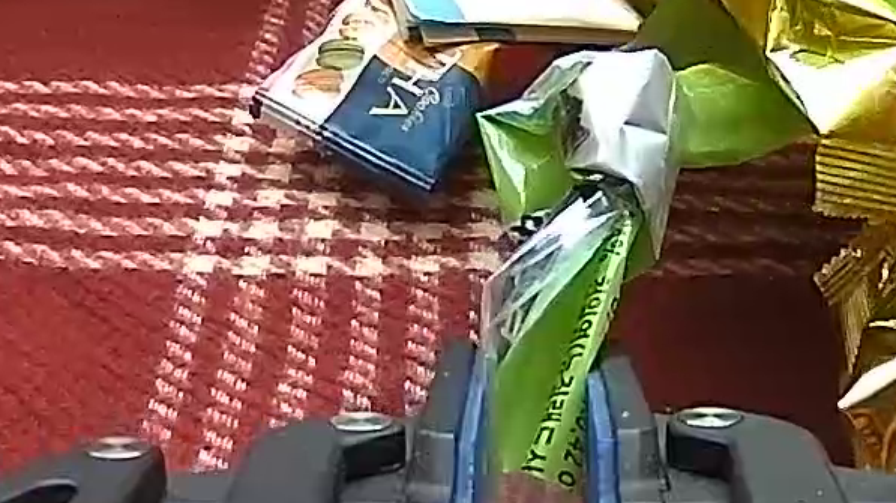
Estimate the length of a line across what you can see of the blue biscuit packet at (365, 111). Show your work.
Actual span: about 3.5 cm
Edge pixels: (341, 158), (406, 37)
Span in pixels = sqrt((406 - 341)^2 + (158 - 37)^2) = 137 px
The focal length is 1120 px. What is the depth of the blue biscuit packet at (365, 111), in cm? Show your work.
Distance = focal length * actual span / span in pixels = 1120 * 3.5 / 137 = 28.6 cm
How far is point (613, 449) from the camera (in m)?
0.109
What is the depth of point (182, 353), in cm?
22.0
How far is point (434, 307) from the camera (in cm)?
23.7
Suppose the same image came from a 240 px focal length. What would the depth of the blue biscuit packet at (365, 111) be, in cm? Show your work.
Distance = focal length * actual span / span in pixels = 240 * 3.5 / 137 = 6.1 cm
